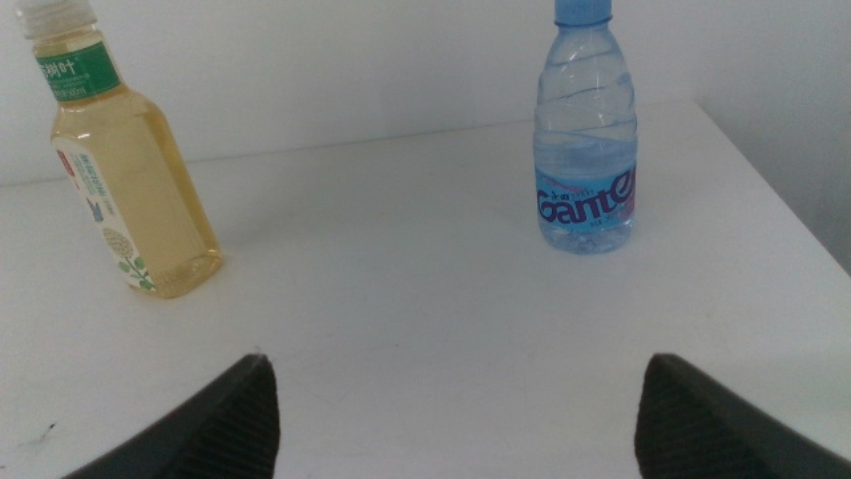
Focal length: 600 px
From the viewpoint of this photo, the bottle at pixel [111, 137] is 373 mm away.
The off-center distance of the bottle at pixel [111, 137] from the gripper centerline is 201 mm to the left.
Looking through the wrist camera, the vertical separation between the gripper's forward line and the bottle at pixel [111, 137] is 4 mm up.
